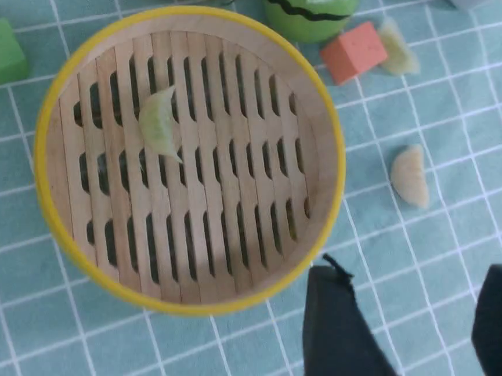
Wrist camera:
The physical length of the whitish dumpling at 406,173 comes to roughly 1.9 inches.
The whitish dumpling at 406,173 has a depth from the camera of 17.7 inches.
